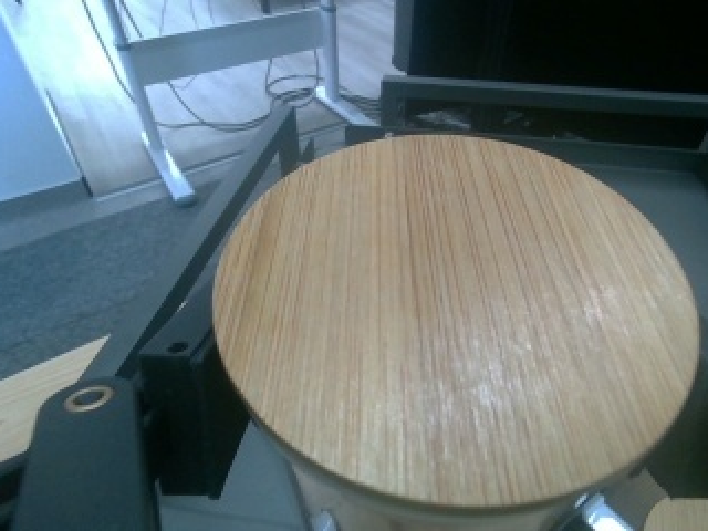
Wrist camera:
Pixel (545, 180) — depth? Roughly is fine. ~0.08m
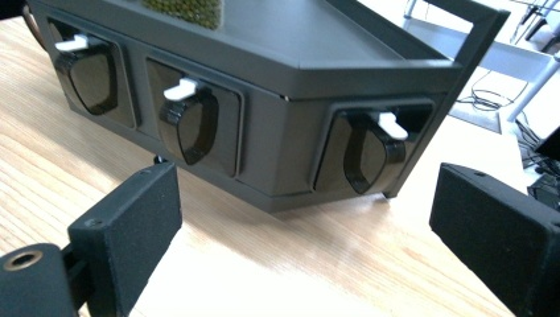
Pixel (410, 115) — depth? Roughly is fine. ~0.20m
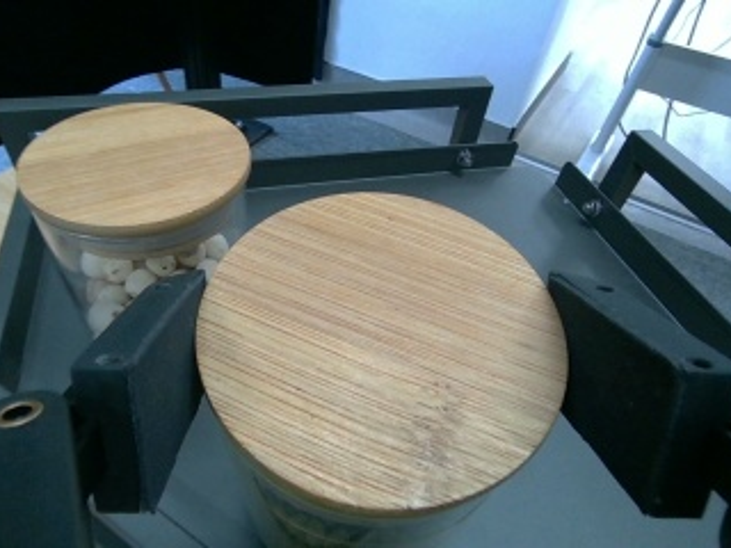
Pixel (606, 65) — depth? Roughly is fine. ~2.22m
